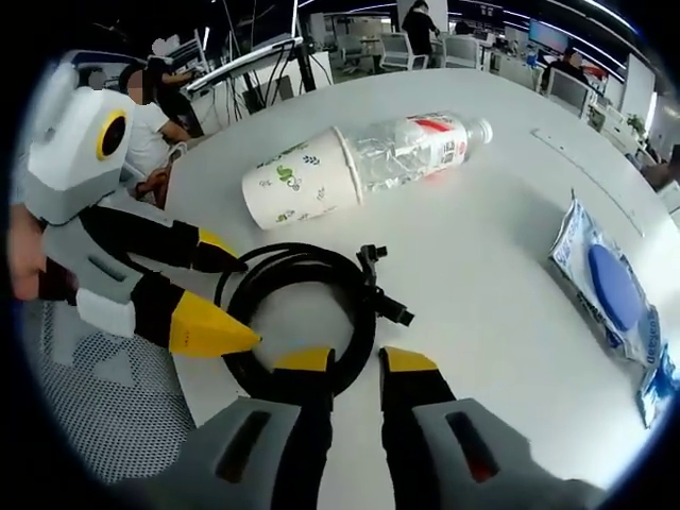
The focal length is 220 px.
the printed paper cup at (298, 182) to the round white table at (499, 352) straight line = 0.176 m.
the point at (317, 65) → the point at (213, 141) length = 1.633 m.
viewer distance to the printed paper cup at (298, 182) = 0.146 m.
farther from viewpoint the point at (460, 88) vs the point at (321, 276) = The point at (460, 88).
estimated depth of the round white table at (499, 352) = 0.109 m.
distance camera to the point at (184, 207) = 0.234 m.
